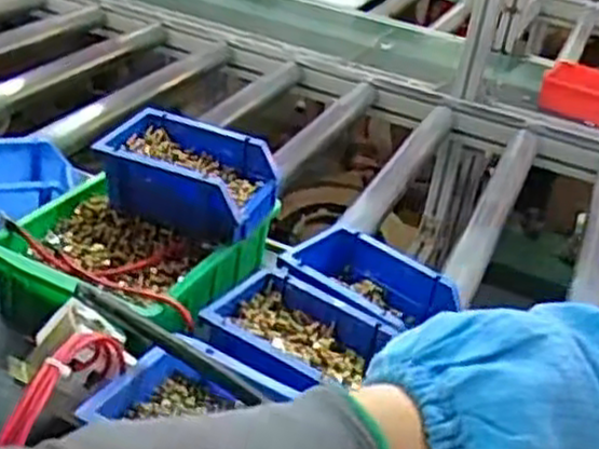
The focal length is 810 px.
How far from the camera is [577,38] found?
1.95 meters

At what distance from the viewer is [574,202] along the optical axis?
2.50 meters

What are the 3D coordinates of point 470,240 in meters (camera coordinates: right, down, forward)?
(0.217, 0.020, 1.024)

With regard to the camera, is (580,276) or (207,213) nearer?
(207,213)

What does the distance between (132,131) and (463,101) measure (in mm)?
745

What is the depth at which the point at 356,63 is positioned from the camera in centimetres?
144.3

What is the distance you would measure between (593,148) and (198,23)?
29.35 inches

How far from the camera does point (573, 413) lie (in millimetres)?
291

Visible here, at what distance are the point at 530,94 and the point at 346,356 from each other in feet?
3.00

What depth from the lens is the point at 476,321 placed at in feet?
1.04

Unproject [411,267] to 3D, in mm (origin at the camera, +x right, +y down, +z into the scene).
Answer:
(108, 41, 778)

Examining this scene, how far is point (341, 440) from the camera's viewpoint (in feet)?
0.86

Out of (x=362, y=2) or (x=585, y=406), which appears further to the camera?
(x=362, y=2)

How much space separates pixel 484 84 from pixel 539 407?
119.8 centimetres

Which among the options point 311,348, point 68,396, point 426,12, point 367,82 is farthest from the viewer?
point 426,12

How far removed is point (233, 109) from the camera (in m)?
1.41

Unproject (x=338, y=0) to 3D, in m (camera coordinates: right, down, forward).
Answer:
(0.085, -0.488, 1.735)

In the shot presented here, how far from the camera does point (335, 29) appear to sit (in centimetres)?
157.1

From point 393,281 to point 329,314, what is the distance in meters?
0.10

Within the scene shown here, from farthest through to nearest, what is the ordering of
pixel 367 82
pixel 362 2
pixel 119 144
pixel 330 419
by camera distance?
pixel 362 2, pixel 367 82, pixel 119 144, pixel 330 419

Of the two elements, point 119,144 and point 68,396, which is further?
point 119,144

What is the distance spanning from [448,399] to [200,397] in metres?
0.36

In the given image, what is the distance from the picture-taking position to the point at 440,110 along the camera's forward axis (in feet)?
4.48
